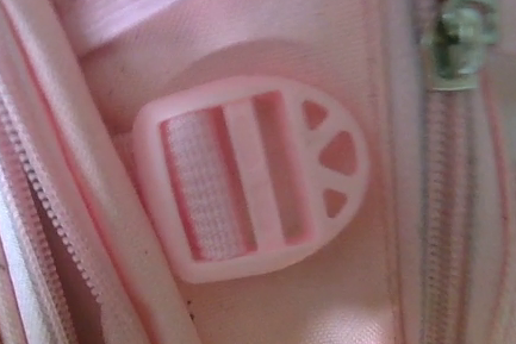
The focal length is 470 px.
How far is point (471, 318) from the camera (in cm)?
8.7
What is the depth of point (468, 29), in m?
0.08
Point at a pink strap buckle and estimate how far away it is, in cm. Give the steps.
Pixel: (248, 192)
Edges: (145, 202), (364, 144)
Apparent span = √((364 - 145)² + (202 - 144)²) = 227 px
Physical span ≈ 4.4 cm
Depth = focal length · physical span / apparent span = 470 · 4.4 / 227 = 9.1 cm
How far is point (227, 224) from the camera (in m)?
0.09
